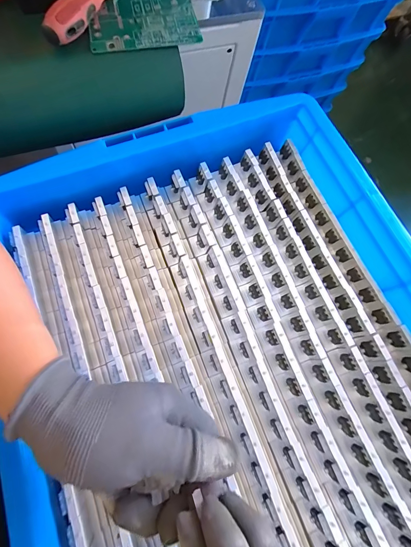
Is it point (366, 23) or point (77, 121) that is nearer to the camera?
point (77, 121)

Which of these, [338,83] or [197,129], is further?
[338,83]

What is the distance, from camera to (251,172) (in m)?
0.422

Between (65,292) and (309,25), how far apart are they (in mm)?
856

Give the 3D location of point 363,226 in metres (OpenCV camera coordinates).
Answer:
(0.182, -0.062, 0.400)

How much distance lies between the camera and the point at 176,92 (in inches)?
14.30

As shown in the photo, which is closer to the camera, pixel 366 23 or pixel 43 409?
pixel 43 409

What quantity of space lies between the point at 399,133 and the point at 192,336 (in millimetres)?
1611

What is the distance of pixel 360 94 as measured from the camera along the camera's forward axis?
67.72 inches

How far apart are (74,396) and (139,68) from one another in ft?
1.062

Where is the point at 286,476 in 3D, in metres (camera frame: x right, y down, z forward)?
(0.075, 0.188, 0.376)

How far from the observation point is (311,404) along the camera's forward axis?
35.7cm

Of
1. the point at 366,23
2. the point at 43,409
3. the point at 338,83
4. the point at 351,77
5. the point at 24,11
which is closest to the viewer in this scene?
the point at 43,409

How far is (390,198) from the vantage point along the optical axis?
1.660m

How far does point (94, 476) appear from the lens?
0.214 metres

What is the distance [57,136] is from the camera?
0.362 m

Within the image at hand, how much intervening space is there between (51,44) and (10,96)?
0.232ft

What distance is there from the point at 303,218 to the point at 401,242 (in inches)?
4.00

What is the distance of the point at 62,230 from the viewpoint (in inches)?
15.57

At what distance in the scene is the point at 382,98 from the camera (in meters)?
1.612

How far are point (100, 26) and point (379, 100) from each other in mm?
1749

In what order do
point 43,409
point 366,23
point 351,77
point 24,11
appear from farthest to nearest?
point 351,77 > point 366,23 > point 24,11 > point 43,409

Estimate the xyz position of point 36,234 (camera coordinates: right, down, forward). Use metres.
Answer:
(-0.207, -0.051, 0.388)
